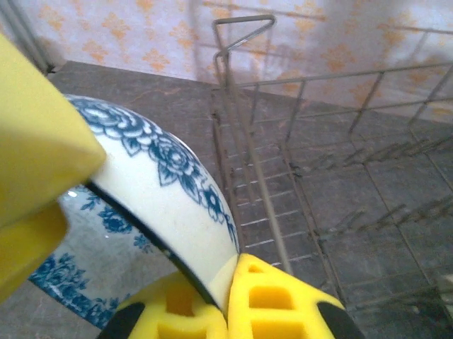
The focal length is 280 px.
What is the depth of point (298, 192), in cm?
43.6
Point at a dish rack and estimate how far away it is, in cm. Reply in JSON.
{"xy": [342, 201], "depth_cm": 43.0}
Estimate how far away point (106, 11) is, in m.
0.520
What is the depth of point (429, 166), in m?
0.471
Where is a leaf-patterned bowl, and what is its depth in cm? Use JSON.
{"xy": [151, 179], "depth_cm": 6.3}
